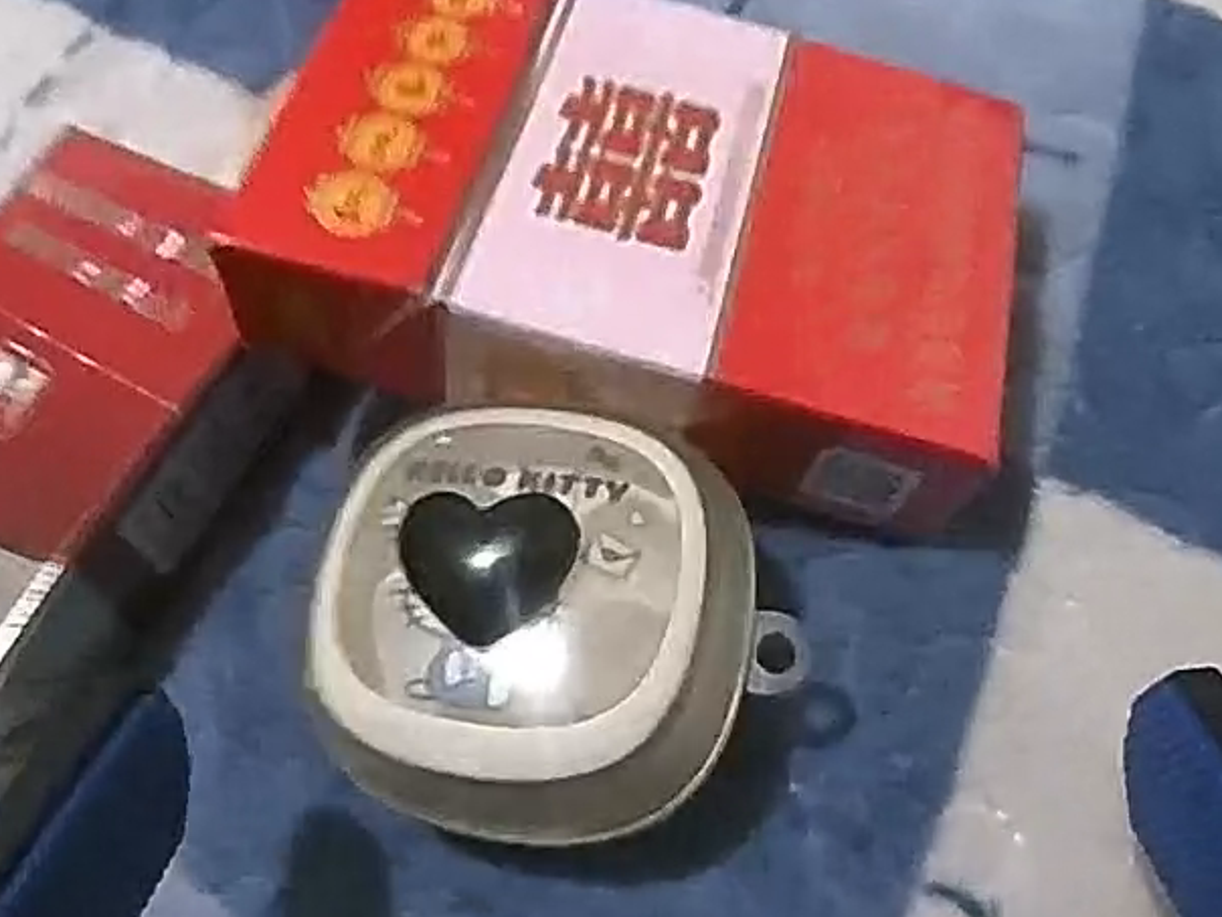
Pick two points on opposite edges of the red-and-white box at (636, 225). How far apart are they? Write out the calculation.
True span ≈ 9.0 cm
Endpoints: (274, 122), (1008, 331)
Span in pixels = √((1008 − 274)² + (331 − 122)²) = 763 px
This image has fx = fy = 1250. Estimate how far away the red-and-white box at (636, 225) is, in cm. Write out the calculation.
Distance from the camera = focal length × true span ÷ span in pixels = 1250 × 9.0 ÷ 763 = 14.7 cm
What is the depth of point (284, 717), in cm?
14.5
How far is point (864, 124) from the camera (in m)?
0.156
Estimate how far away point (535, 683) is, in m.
0.117
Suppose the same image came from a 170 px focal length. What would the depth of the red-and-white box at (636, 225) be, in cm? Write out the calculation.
Distance from the camera = focal length × true span ÷ span in pixels = 170 × 9.0 ÷ 763 = 2.0 cm
